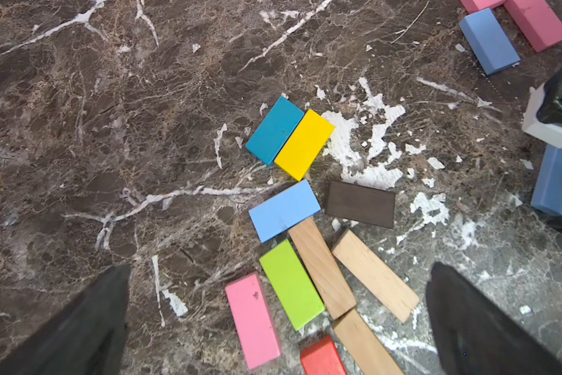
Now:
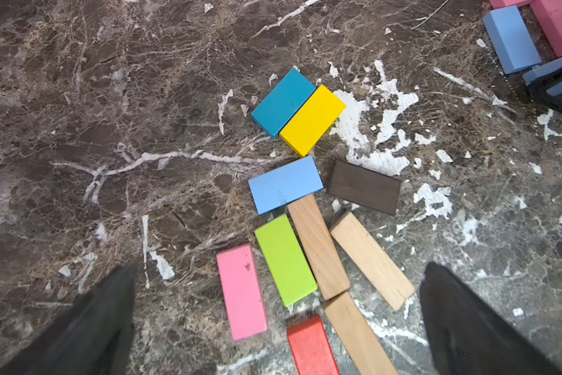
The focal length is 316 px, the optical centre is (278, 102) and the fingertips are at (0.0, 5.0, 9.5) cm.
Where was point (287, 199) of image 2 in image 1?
[287, 224]
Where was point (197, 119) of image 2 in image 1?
[195, 156]
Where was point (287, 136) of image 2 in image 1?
[282, 162]
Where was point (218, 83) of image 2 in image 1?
[212, 119]
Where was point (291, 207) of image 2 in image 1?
[292, 232]
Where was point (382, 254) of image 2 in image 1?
[384, 267]
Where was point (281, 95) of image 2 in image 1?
[272, 123]
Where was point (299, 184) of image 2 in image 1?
[298, 208]
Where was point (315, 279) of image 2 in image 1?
[322, 300]
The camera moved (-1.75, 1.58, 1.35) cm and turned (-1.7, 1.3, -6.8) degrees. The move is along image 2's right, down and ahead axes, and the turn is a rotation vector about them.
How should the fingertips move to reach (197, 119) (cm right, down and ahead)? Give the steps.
Same point in image 1: (195, 156)
Lens distortion: small, but non-square pixels can throw off triangulation
Estimated depth: about 30.5 cm
Right of the camera = (x - centre x) * depth / focal length = (197 - 278) * 30.5 / 316 = -7.8 cm
Down from the camera = (y - centre y) * depth / focal length = (119 - 102) * 30.5 / 316 = 1.6 cm
Offset = (right, down, depth) - fingertips = (-7.8, 1.6, 30.5) - (0.0, 5.0, 9.5) = (-7.8, -3.4, 21.0) cm
Between the fingers? no
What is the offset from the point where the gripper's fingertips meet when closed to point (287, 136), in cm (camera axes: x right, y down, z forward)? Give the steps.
Same point in image 1: (282, 162)
Lens distortion: small
Corrected for the turn = (282, 162) rotated by (1.7, -1.3, 6.8) degrees = (268, 152)
Shift in x = 268 - 287 = -19 px
Pixels from centre = 268 - 278 = -10 px
Depth = (focal length * move right - pixels from centre * move ahead) / shift = (316 * (-1.75) - (-10) * 1.35) / (-19) = (-553 - (-13.5)) / (-19) = -539.5 / (-19) = 28.4 cm
Right of the camera: about 0.9 cm
Down from the camera: about 2.8 cm
Offset = (right, down, depth) - fingertips = (0.9, 2.8, 28.4) - (0.0, 5.0, 9.5) = (0.9, -2.2, 18.9) cm
Between the fingers? no
